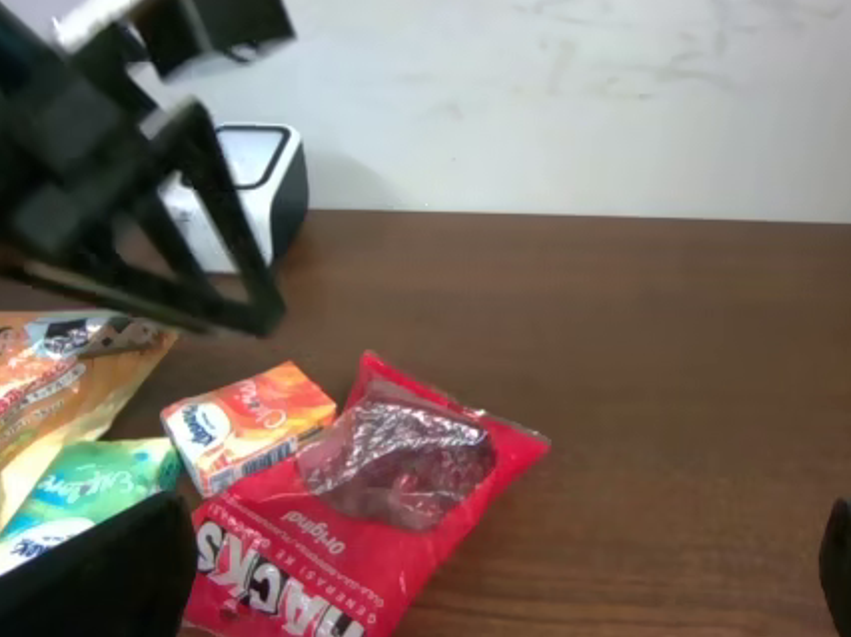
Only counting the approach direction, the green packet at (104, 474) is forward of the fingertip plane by 0.16 meters.
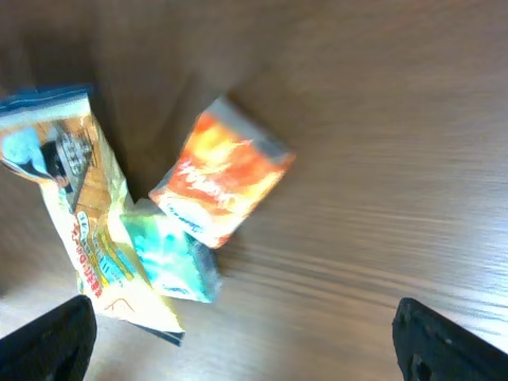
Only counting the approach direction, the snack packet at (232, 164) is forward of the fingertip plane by 0.10 meters.
